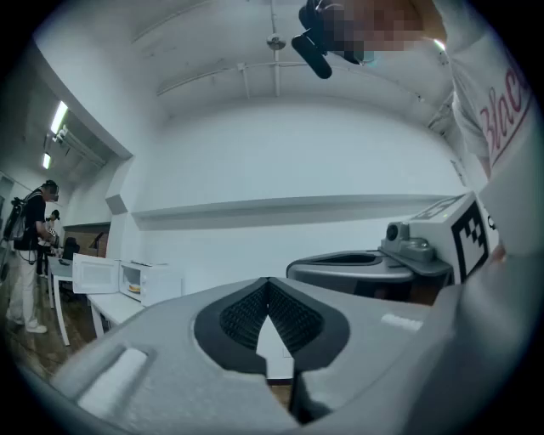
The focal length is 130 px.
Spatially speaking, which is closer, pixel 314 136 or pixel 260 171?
pixel 260 171

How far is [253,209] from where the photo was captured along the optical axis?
1.032 meters

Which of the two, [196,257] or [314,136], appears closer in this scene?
[196,257]

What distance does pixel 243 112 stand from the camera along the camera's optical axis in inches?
49.61

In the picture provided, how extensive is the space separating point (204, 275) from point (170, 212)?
25.99 inches

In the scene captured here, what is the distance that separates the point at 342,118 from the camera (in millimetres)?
1170

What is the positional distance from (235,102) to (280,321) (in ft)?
7.026

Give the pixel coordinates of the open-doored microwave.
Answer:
(150, 284)

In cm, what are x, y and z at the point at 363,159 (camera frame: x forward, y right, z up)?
(97.2, 85.2, 52.5)

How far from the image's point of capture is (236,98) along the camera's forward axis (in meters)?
1.405

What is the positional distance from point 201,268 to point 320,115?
195.9 centimetres

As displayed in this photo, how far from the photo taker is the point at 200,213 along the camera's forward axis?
3.452ft

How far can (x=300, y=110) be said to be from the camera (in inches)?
48.41

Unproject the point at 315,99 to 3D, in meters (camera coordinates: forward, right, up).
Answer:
(1.316, 0.606, 1.567)

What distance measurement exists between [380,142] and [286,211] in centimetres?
134.4

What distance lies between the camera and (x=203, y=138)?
1.155m

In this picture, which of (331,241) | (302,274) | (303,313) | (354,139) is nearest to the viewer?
(303,313)

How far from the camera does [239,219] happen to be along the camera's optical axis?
39.93 inches
